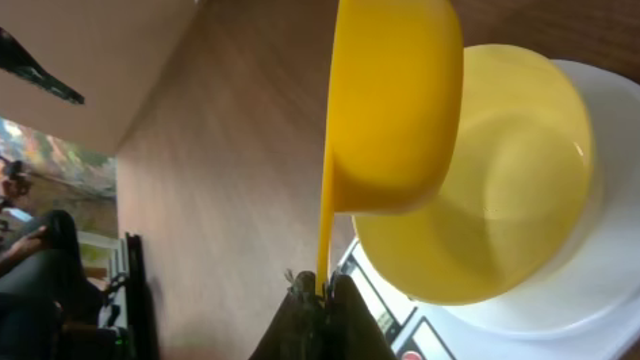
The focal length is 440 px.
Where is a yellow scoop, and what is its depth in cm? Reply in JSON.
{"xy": [395, 85], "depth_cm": 9.8}
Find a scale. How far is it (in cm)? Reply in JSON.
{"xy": [558, 326], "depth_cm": 18.5}
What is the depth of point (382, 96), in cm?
9.8
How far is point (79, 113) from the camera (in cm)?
88.3
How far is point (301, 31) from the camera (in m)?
0.530
